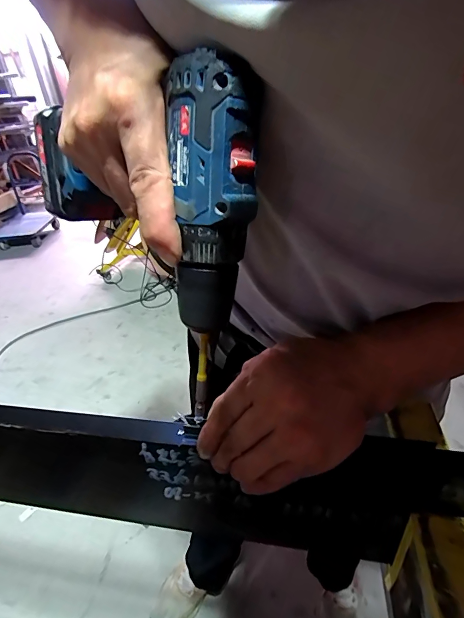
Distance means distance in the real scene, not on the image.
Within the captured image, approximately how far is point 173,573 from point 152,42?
45.52 inches

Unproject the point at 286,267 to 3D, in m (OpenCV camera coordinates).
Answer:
(0.042, -0.032, 0.274)

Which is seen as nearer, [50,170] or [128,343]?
[50,170]

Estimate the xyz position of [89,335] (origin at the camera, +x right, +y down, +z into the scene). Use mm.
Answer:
(-833, 158, 2075)

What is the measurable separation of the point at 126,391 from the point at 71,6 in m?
1.594

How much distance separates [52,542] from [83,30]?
136.6cm

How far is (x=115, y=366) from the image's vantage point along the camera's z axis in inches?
71.12

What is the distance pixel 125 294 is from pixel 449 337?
2352mm

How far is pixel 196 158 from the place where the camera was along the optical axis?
0.188 m

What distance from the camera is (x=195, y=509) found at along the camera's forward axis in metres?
1.015

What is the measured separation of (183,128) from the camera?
188 millimetres

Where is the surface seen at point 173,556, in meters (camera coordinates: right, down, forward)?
(-0.171, 0.729, 1.043)

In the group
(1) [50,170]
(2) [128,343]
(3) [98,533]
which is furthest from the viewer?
(2) [128,343]

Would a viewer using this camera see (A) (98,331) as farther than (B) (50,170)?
Yes

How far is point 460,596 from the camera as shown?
214 mm

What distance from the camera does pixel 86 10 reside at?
0.217 metres

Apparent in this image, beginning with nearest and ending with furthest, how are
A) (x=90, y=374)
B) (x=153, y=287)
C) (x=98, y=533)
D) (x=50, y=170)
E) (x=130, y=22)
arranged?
(x=130, y=22) < (x=50, y=170) < (x=98, y=533) < (x=90, y=374) < (x=153, y=287)

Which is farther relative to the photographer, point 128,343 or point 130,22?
point 128,343

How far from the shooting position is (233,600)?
3.157ft

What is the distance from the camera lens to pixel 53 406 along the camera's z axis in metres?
1.628

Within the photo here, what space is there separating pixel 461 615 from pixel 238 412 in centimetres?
17.3

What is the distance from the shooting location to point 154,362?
5.996 feet

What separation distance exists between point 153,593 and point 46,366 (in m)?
1.264
